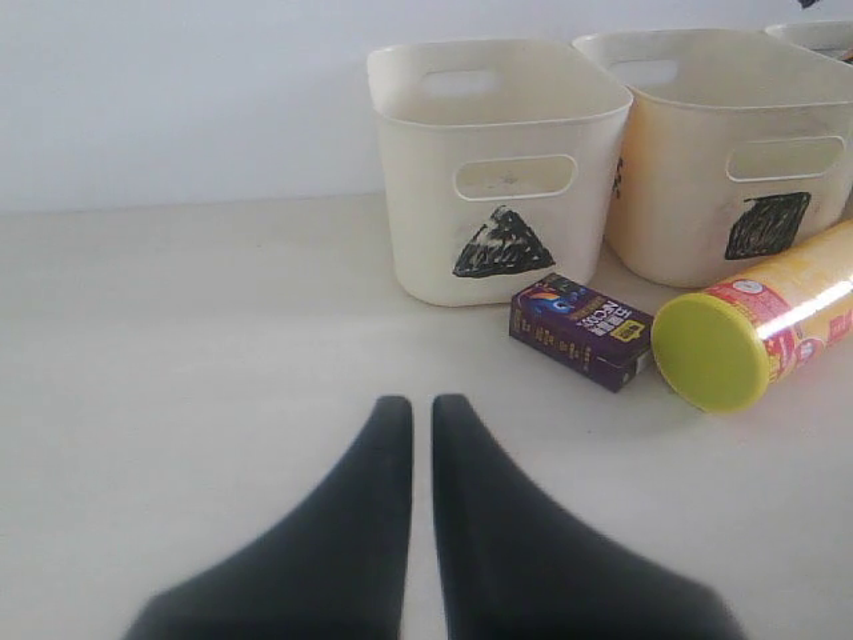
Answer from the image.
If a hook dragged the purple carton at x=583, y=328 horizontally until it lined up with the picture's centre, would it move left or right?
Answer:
left
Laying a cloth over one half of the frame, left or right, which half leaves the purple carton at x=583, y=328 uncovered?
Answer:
left
